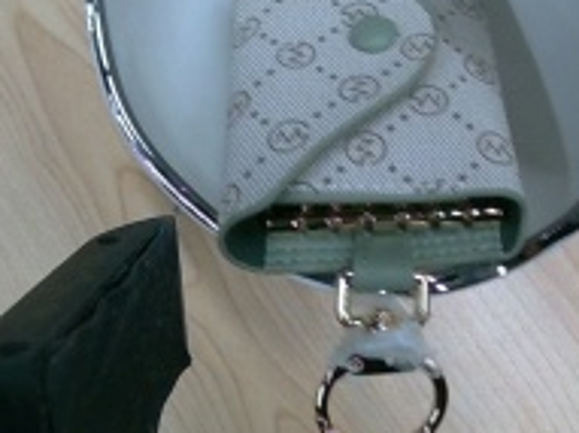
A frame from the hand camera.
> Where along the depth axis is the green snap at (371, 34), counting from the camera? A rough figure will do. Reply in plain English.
The estimated depth of the green snap at (371, 34) from the camera is 14 cm.
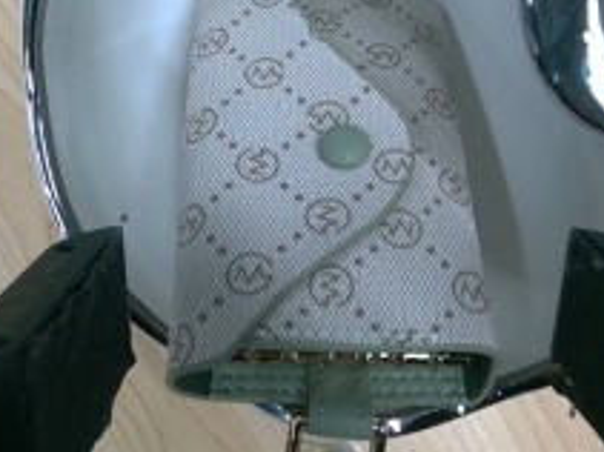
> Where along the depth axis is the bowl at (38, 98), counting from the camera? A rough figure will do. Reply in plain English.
The estimated depth of the bowl at (38, 98) from the camera is 12 cm.
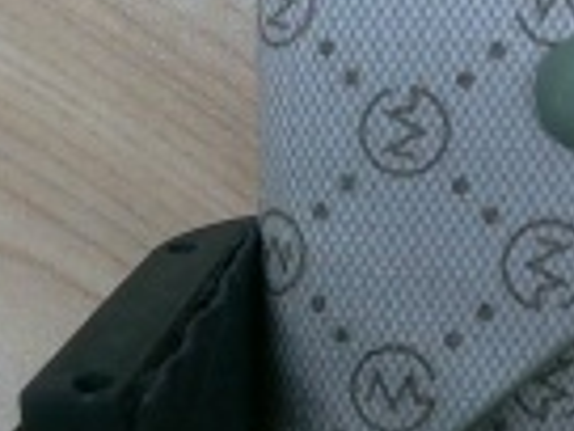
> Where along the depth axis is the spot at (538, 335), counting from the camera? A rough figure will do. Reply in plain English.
The estimated depth of the spot at (538, 335) from the camera is 7 cm.
